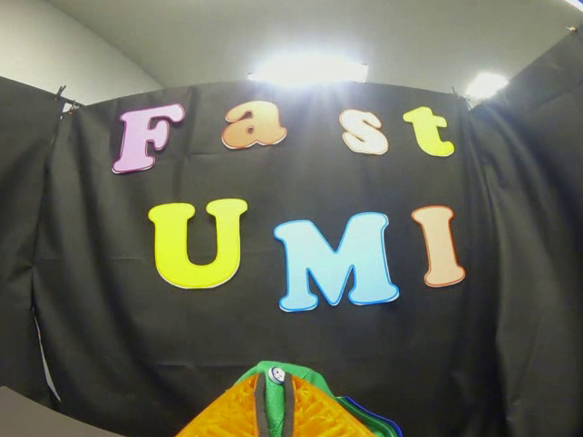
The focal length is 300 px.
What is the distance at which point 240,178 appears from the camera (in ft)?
3.17

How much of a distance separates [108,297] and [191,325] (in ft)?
1.00

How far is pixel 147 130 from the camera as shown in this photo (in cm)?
97.9

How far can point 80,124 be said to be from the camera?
36.74 inches

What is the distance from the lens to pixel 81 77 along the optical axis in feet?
4.39

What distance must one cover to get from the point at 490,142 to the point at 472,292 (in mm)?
695

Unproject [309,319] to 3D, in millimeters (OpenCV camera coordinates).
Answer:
(55, 333, 812)

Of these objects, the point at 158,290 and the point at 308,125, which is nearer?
the point at 158,290

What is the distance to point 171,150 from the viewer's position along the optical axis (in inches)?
38.63

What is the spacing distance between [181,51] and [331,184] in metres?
2.17

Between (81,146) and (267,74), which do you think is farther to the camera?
(267,74)

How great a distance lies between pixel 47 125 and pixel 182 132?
0.63 m

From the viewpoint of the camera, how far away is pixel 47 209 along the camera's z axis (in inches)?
31.54

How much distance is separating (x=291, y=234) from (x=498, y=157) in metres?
0.89

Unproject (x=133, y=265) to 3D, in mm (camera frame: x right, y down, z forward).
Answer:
(-498, 156, 834)

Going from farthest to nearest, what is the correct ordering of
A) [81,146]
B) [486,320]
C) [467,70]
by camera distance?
[467,70] > [81,146] > [486,320]

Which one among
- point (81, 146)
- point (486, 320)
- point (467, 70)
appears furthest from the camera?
point (467, 70)

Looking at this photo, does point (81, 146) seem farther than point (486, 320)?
Yes

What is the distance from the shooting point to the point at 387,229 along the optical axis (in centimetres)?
90.1

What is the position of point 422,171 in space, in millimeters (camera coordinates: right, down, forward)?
(467, -204, 981)

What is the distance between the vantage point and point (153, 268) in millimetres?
844

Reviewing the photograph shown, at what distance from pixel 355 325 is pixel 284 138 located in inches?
29.27

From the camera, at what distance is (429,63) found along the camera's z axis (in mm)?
2153
